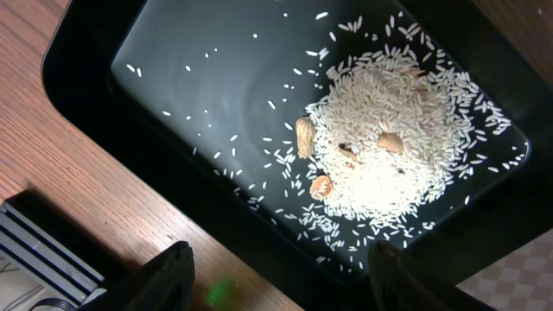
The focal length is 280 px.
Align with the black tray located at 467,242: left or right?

Should be right.

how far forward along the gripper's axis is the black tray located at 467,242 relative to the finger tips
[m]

Around 0.067m forward.

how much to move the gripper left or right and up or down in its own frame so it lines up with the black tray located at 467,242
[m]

Move 0.124m right and 0.058m down.

